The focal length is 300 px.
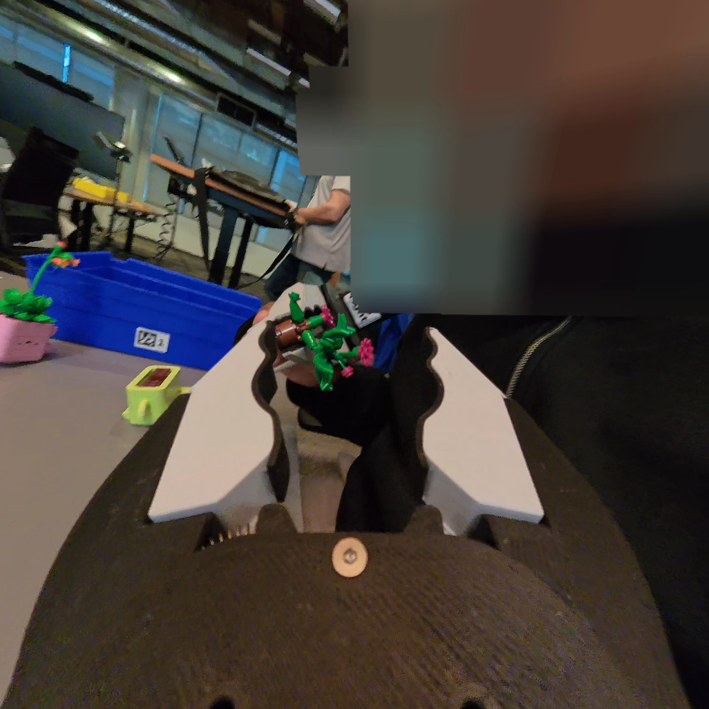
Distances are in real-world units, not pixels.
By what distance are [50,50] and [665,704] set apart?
808.0cm

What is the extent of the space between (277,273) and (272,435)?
2.106 m

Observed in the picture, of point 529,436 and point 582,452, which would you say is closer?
point 529,436

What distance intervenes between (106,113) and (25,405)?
6567 millimetres

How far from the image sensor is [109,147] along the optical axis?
2.910 m

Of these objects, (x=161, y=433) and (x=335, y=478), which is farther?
(x=335, y=478)

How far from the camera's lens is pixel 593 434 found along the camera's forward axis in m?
0.182

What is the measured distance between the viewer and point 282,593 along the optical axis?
0.150 feet

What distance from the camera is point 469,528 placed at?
0.066 meters

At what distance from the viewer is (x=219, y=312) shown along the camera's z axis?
0.435 meters

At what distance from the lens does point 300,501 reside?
0.955 ft

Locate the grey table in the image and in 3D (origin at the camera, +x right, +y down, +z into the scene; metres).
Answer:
(57, 441), at (-0.257, 0.075, 0.257)

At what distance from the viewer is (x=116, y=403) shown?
1.079ft

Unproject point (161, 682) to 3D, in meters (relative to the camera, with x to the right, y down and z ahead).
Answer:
(-0.025, 0.042, 0.038)

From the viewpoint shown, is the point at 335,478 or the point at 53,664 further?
the point at 335,478

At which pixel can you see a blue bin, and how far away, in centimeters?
(146, 303), 40.7 centimeters

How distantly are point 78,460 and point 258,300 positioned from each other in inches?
17.32

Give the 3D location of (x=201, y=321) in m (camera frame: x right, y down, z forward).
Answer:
(-0.224, -0.049, 0.434)

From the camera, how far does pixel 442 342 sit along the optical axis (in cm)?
11.8

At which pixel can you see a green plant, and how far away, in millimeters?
[27, 305], 317 millimeters

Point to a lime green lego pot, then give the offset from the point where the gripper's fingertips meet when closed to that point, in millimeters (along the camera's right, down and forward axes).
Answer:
(153, 395), offset (-203, 56, 149)
